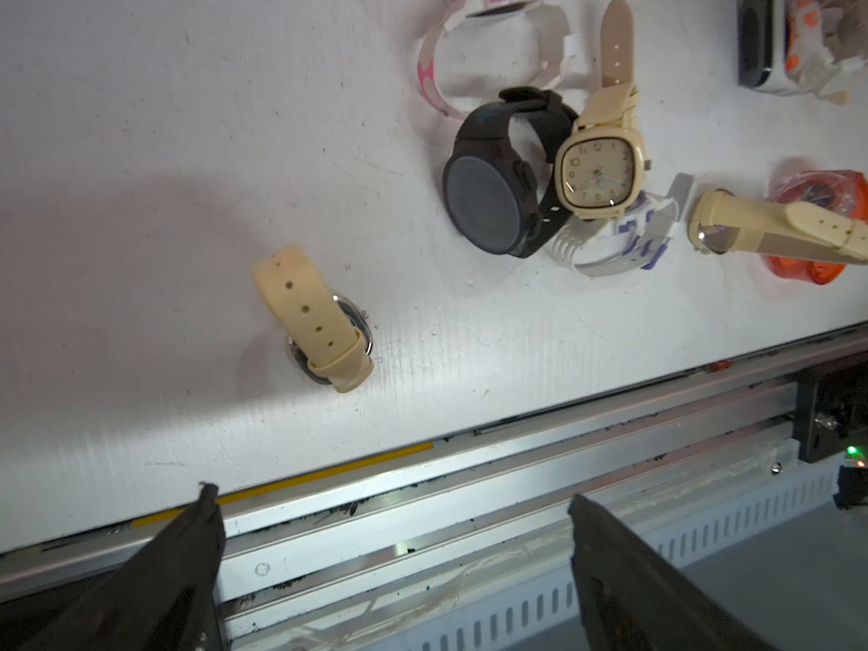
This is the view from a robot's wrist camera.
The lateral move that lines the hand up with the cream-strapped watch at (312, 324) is 0.020 metres to the left.
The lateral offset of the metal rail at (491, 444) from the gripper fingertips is 0.055 metres to the right.
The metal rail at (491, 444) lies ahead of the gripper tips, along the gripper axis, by 0.090 metres.
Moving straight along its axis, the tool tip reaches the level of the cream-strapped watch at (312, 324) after 0.023 metres.
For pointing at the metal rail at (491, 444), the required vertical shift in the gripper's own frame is down.
